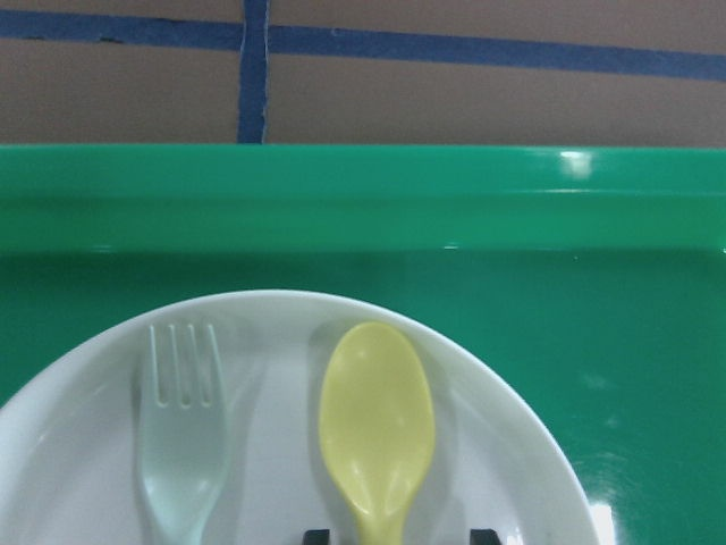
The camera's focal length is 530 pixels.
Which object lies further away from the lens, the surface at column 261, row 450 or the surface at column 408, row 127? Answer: surface at column 408, row 127
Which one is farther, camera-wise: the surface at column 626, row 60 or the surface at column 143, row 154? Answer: surface at column 626, row 60
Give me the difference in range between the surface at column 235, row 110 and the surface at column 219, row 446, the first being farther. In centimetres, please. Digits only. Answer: 2.5
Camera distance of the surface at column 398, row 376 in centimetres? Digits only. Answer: 15.2
